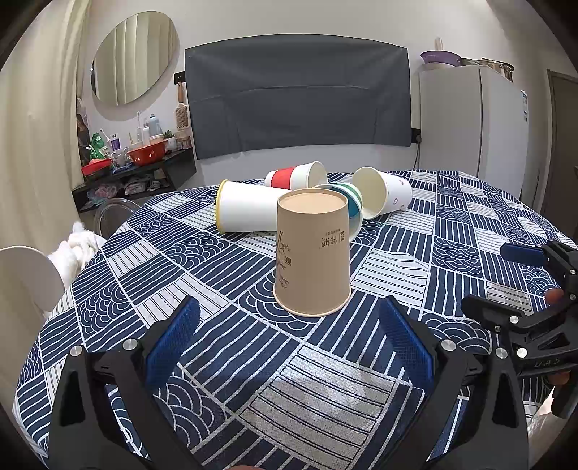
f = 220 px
<question>How far is point column 330, row 70 from where the picture was taken? (Unit: cm) Roughly is fine. Digits only.</question>
<answer>84</answer>
<question>How far is point column 313, row 113 from where the picture was taken? (Unit: cm) Roughly is fine. Digits only.</question>
<answer>94</answer>
<question>How far is point column 142, row 217 from where the picture was taken? (Unit: cm) Roughly is fine. Digits only.</question>
<answer>38</answer>
<question>How far is point column 293, row 121 from where the picture was taken? (Unit: cm) Roughly is fine. Digits only.</question>
<answer>95</answer>
<question>How far is point column 277, row 339 from where the picture was taken? (Unit: cm) Roughly is fine. Digits only.</question>
<answer>15</answer>
<question>How far is point column 179, row 325 from where the picture was taken? (Unit: cm) Roughly is fine. Digits only.</question>
<answer>9</answer>
